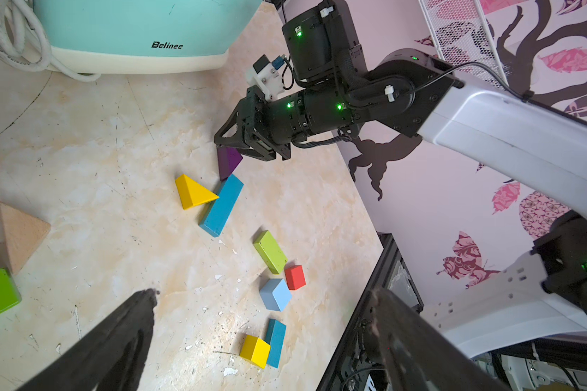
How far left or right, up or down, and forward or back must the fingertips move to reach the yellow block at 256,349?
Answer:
left 0.4 centimetres, down 23.8 centimetres, forward 11.0 centimetres
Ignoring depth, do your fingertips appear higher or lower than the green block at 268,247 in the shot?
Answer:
lower
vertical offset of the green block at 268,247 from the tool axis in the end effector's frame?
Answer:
down 18.3 centimetres
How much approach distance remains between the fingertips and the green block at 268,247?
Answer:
roughly 22.0 centimetres
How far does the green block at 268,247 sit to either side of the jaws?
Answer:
right 1.4 centimetres
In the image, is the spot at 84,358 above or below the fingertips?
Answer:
below
